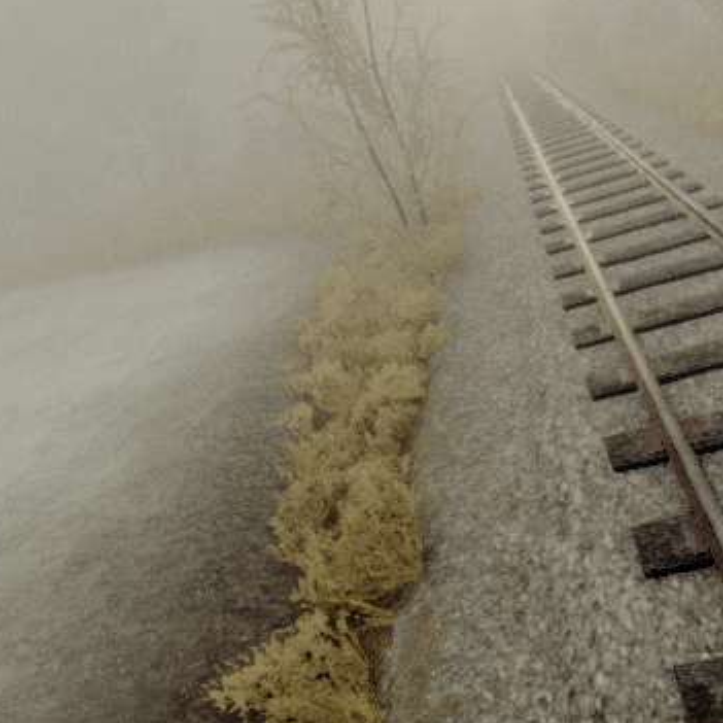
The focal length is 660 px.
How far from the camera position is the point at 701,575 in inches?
140

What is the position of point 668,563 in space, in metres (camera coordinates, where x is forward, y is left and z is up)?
(3.65, -1.78, -1.16)

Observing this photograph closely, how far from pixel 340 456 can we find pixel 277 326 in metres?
6.08

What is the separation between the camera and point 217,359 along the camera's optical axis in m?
12.4

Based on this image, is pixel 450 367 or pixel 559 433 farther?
pixel 450 367

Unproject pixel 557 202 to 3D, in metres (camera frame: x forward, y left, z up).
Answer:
(10.72, -3.37, 2.72)

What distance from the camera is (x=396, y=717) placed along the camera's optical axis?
395 centimetres

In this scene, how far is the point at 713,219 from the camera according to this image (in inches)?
287

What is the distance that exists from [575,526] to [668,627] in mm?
1023

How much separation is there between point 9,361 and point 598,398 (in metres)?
16.7

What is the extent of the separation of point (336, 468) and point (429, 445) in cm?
95

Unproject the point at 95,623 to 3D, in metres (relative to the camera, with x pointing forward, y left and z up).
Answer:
(6.81, 2.40, -2.41)

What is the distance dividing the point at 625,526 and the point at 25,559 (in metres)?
7.13

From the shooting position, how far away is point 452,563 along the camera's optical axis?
4.70 m

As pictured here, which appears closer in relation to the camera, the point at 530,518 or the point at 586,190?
the point at 530,518

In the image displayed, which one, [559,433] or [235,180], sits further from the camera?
[235,180]

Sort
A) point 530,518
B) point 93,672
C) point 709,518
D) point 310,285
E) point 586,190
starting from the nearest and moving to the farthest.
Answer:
point 709,518 < point 530,518 < point 93,672 < point 586,190 < point 310,285

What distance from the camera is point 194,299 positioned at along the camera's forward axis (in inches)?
678

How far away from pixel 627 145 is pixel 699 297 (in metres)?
7.91

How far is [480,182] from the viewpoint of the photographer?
15.3 meters

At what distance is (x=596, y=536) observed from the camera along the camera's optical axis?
4147 mm

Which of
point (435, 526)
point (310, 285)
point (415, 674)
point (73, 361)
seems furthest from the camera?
point (73, 361)

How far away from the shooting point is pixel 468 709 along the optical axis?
3.67 metres
